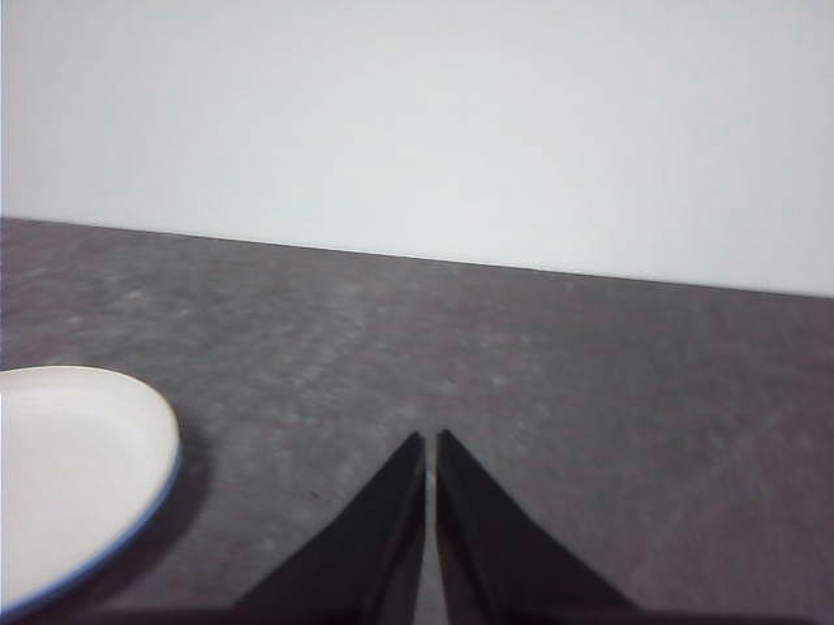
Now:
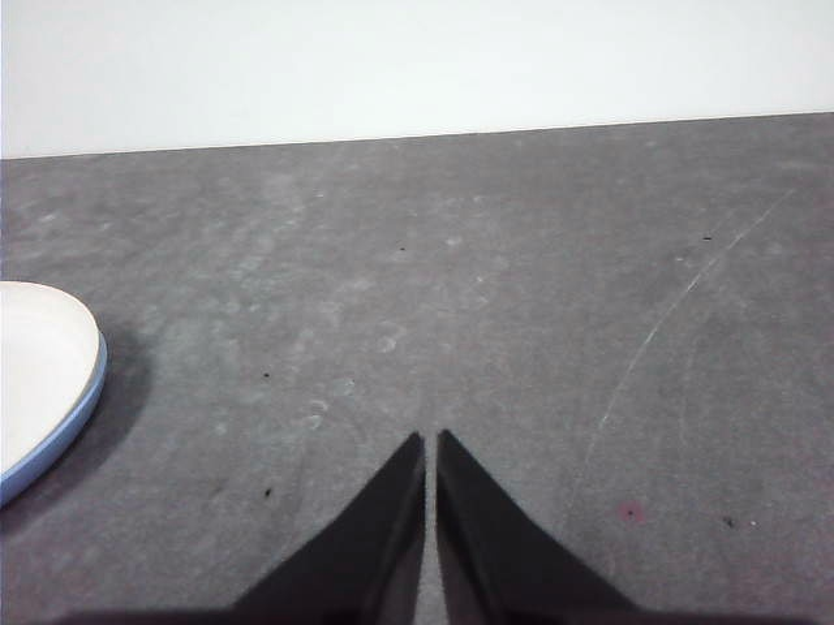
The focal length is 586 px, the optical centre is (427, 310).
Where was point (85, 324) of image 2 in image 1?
[165, 422]
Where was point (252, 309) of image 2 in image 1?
[308, 421]
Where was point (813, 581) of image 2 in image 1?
out of view
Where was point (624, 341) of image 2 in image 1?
[653, 519]
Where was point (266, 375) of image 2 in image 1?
[315, 494]
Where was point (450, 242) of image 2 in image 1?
[495, 381]
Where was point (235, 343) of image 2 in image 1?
[290, 455]
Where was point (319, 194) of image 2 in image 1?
[380, 310]
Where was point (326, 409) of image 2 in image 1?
hidden
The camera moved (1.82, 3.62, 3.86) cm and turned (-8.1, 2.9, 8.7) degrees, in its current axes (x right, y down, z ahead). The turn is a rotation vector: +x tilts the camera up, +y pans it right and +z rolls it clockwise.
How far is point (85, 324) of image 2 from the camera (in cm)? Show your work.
In image 1: (165, 422)
Lens distortion: small
With the camera's turn undone = (165, 422) rotated by (8.1, -2.9, -8.7) degrees = (149, 380)
Shift in x = 149 - 85 = 64 px
Pixels from centre = 149 - 427 = -278 px
Depth = (focal length * move right - pixels from centre * move ahead) / shift = (586 * 1.82 - (-278) * 3.86) / 64 = (1066.52 - (-1073.08)) / 64 = 2139.6 / 64 = 33.4 cm
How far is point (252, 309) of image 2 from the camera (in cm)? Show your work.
In image 1: (308, 421)
Lens distortion: small
With the camera's turn undone = (308, 421) rotated by (8.1, -2.9, -8.7) degrees = (291, 357)
Shift in y = 357 - 309 = 48 px
Pixels from centre = 357 - 310 = 47 px
Depth = (focal length * move down - pixels from centre * move ahead) / shift = (586 * 3.62 - 47 * 3.86) / 48 = (2121.32 - 181.42) / 48 = 1939.9 / 48 = 40.4 cm
